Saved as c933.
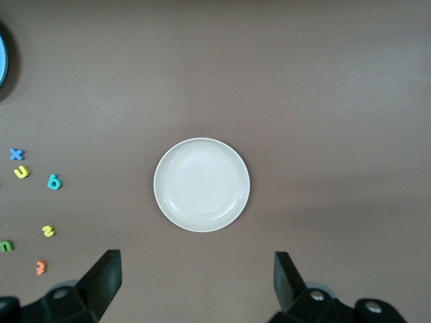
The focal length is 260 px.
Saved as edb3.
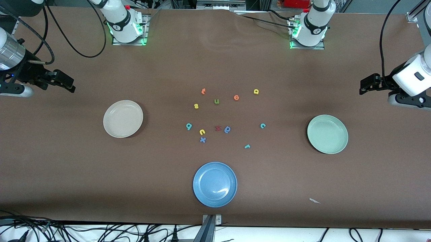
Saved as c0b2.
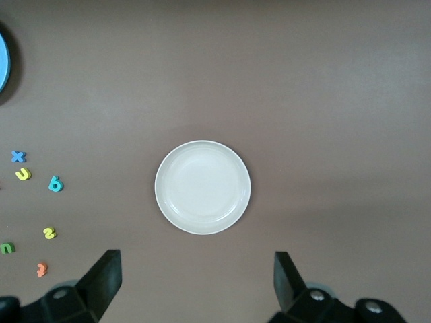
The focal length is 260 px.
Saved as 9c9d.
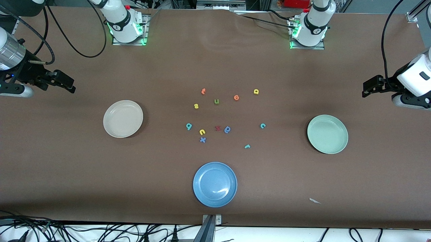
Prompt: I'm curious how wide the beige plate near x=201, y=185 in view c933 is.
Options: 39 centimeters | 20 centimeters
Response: 20 centimeters

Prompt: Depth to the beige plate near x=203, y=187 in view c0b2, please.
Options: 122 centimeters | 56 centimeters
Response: 56 centimeters

